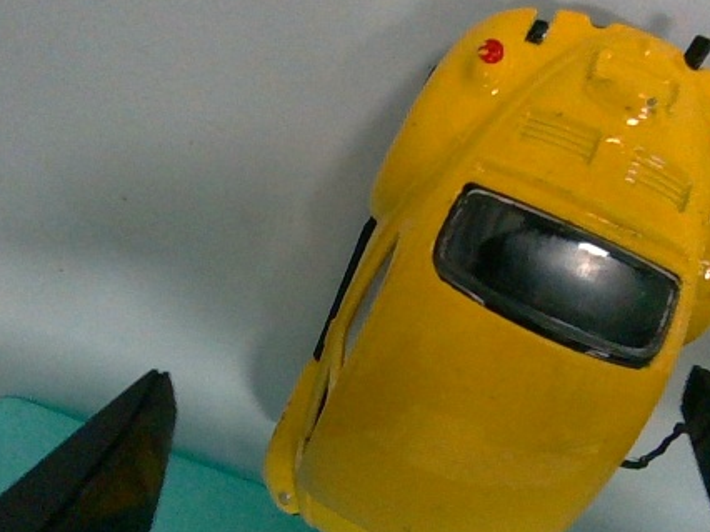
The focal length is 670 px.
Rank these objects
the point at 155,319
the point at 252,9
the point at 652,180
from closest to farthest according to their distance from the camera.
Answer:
the point at 652,180 → the point at 252,9 → the point at 155,319

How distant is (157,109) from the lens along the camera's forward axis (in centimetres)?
12.0

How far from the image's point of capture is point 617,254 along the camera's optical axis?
74mm

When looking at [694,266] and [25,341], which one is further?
[25,341]

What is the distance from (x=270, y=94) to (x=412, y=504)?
69 mm

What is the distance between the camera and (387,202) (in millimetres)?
86

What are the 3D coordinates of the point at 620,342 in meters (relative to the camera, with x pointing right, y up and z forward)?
(0.030, -0.009, 0.075)

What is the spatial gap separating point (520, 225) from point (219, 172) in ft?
0.221

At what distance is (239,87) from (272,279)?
4.0 centimetres

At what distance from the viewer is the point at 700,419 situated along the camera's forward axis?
96 mm

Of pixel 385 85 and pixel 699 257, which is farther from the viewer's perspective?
pixel 385 85

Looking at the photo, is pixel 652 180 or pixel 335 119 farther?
pixel 335 119

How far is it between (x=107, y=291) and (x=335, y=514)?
77mm

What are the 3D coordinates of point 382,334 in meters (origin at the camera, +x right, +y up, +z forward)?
(0.003, -0.008, 0.081)

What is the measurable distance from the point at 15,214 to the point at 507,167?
0.374 feet

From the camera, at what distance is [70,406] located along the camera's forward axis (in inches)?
6.91

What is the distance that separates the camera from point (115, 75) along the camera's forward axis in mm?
119

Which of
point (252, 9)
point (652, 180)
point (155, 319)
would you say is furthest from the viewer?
point (155, 319)

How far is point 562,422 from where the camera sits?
7.9 cm

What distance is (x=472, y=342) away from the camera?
0.254ft

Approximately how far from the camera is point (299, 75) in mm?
110

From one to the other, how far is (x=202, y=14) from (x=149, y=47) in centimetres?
1.3

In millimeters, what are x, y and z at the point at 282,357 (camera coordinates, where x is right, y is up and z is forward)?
(-16, -20, 145)
